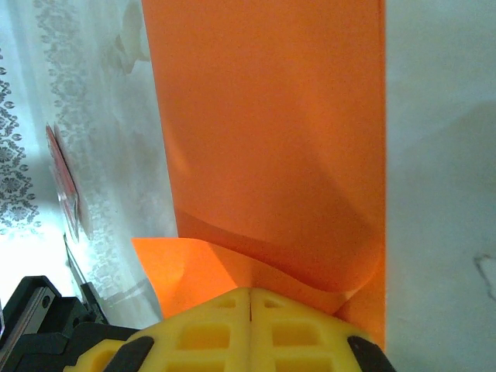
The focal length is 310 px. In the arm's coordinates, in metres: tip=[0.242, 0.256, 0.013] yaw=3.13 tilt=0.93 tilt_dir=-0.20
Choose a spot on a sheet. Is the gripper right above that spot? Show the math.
Sheet: at (271, 139)
Going straight down, the gripper lands at: (262, 298)
Gap right in the image ≈ 0.003 m
Gap up in the image ≈ 0.050 m
Image right, in the arm's axes = (cos(yaw), sin(yaw)) = (cos(3.13), sin(3.13)) = (-1.000, 0.012)
Image up, in the arm's axes = (-sin(yaw), cos(yaw)) = (-0.012, -1.000)
Move = gap right · image right + gap up · image up = 0.003 · (-1.000, 0.012) + 0.050 · (-0.012, -1.000) = (-0.004, -0.050) m
New position = tip + move = (0.242, 0.256) + (-0.004, -0.050) = (0.238, 0.206) m
Distance to move = √((-0.004)² + (-0.050)²) = 0.050 m
Lined up (within 0.02 m)? 0.050 ≥ 0.02, so no
